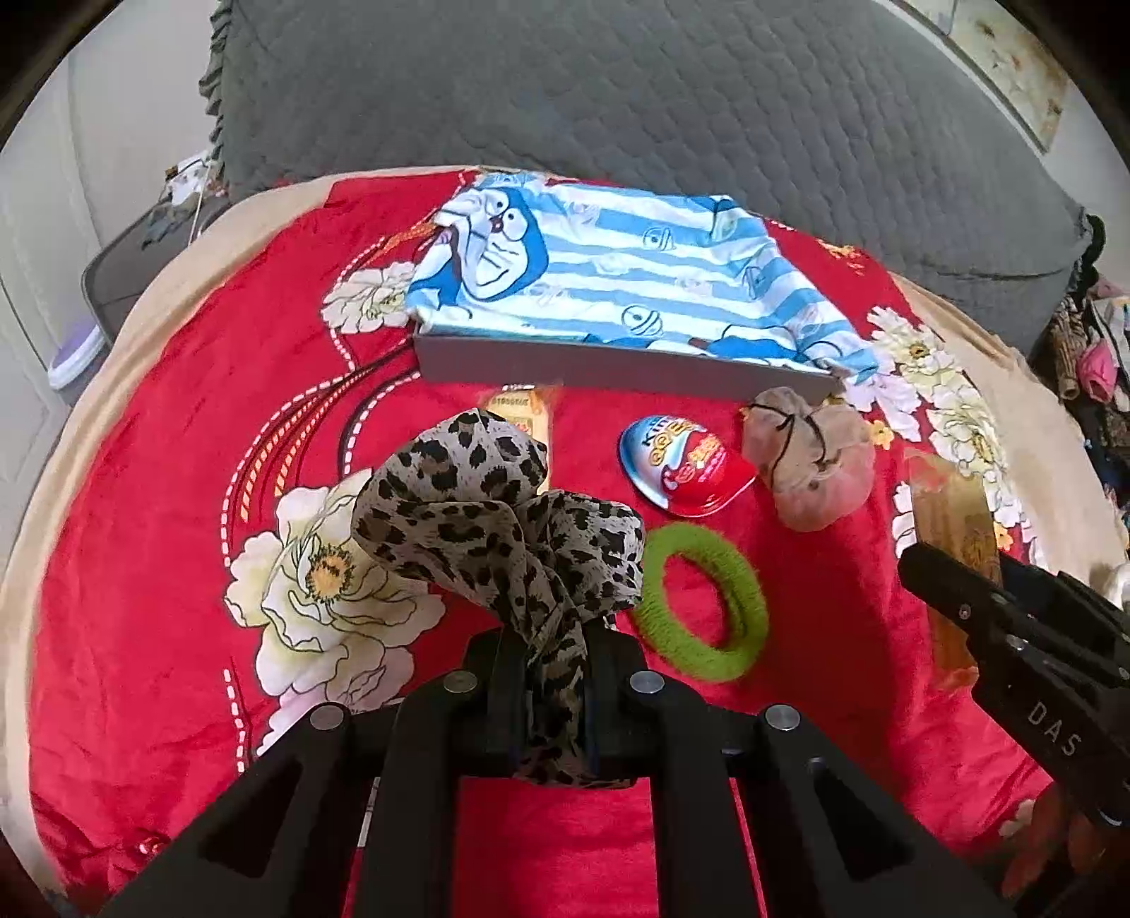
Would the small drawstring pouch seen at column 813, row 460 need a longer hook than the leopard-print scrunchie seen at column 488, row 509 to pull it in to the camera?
yes
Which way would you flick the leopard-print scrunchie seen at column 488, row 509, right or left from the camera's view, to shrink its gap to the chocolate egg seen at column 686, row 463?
right
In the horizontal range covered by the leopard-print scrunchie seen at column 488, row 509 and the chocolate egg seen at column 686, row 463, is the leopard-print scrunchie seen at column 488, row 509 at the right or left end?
left
